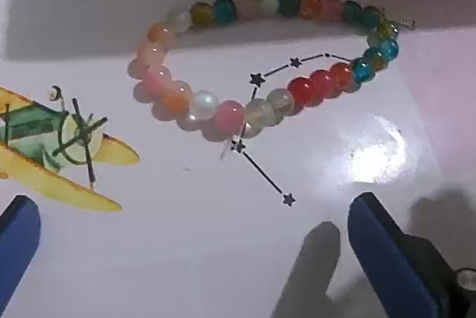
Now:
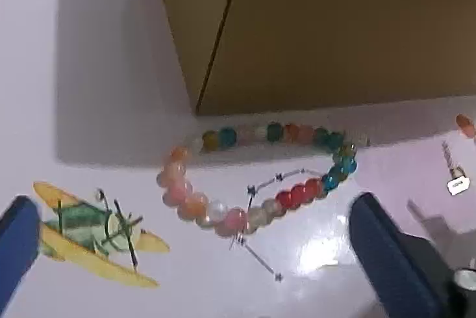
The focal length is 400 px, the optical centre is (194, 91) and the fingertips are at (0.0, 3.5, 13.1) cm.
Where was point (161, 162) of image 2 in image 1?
[135, 46]
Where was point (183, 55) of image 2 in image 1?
out of view
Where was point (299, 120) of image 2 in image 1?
out of view
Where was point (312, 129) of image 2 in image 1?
[339, 2]
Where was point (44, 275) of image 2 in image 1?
out of view
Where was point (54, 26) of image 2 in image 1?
out of view
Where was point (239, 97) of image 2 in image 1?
out of view
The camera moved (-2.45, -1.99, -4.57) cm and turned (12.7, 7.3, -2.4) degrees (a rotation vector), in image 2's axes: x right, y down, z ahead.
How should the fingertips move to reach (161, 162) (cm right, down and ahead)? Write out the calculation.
In image 1: (135, 46)
Lens distortion: small
Without the rotation = (135, 46) rotated by (-12.7, -7.3, 2.4) degrees = (82, 132)
Disparity in x = 82 - 161 = -79 px
Pixels from centre = 82 - 194 = -112 px
Depth = (focal length · move right - pixels from centre · move ahead) / disparity = (400 · (-2.45) - (-112) · (-4.57)) / (-79) = (-980 - 511.84) / (-79) = -1491.84 / (-79) = 18.9 cm
Right of the camera = (x - centre x) · depth / focal length = (161 - 194) · 18.9 / 400 = -1.6 cm
Down from the camera = (y - centre y) · depth / focal length = (162 - 91) · 18.9 / 400 = 3.4 cm
From the fingertips = (right, down, depth) - fingertips = (-1.6, 3.4, 18.9) - (0.0, 3.5, 13.1) = (-1.6, -0.1, 5.8) cm
Would the fingertips close on that exact spot? no
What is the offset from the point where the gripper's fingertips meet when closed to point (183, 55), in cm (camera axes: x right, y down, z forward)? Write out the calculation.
In image 1: out of view, so can't triangulate
Depth by eye ≈ 23.0 cm
Right of the camera = (x - centre x) · depth / focal length = (183 - 194) · 23.0 / 400 = -0.6 cm
Down from the camera = (y - centre y) · depth / focal length = (55 - 91) · 23.0 / 400 = -2.1 cm
From the fingertips = (right, down, depth) - fingertips = (-0.6, -2.1, 23.0) - (0.0, 3.5, 13.1) = (-0.6, -5.6, 9.9) cm
Would the fingertips close on that exact spot? no
